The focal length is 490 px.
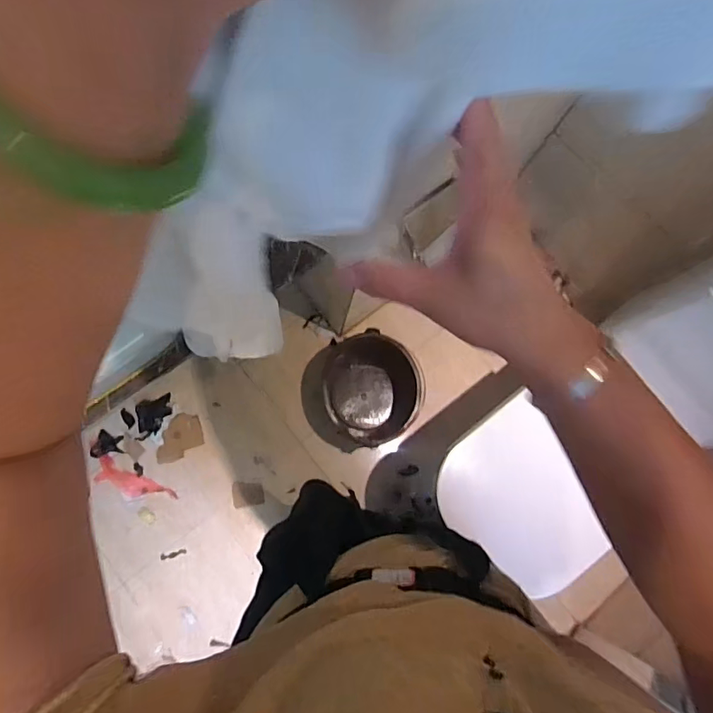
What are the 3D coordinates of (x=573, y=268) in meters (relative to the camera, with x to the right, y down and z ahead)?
(0.553, -0.224, 1.286)

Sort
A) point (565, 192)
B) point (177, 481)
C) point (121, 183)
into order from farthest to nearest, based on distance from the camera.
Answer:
point (177, 481), point (565, 192), point (121, 183)

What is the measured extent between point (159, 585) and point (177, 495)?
227 mm

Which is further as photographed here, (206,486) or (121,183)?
(206,486)

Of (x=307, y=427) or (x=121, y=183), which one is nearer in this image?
(x=121, y=183)

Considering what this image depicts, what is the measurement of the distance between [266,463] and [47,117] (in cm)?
134.3

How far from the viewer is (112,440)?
135.0 cm

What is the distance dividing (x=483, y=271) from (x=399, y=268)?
0.05 meters

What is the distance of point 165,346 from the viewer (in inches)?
29.93

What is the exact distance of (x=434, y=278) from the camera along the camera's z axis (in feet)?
0.92

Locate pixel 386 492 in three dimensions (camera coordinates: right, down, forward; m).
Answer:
(0.081, 0.380, 1.392)

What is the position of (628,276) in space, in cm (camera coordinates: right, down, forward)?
(64.5, -19.0, 120.1)

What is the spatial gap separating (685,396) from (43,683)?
4.100 ft

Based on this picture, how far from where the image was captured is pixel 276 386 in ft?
4.70

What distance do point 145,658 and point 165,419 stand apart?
0.60 m

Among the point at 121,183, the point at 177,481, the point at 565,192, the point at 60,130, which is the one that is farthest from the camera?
the point at 177,481

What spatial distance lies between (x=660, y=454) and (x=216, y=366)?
1271 millimetres

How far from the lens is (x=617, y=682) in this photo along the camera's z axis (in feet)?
1.05

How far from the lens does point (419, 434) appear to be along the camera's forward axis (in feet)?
4.56

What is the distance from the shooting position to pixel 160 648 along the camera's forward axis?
1.22 meters

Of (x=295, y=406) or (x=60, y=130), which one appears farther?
(x=295, y=406)

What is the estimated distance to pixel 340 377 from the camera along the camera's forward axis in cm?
142.8

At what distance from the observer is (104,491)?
1.30 metres
